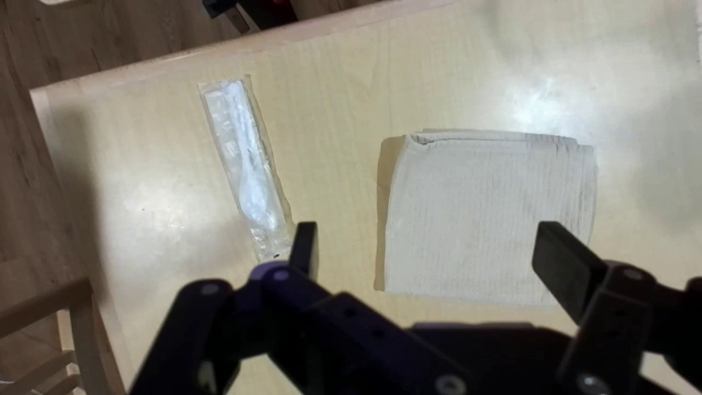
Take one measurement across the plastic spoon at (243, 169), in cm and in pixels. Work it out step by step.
Real size ≈ 5.0 cm
Endpoints: (227, 175), (270, 162)
Size in the image = sqrt((270 - 227)^2 + (175 - 162)^2) = 45 px
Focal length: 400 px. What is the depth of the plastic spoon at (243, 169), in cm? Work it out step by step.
Distance from the camera = focal length * real size / size in the image = 400 * 5.0 / 45 = 44.4 cm
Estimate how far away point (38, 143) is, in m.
1.20
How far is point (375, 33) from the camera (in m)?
0.44
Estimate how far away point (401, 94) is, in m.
0.45
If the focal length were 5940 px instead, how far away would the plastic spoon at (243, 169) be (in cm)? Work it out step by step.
Distance from the camera = focal length * real size / size in the image = 5940 * 5.0 / 45 = 660.0 cm
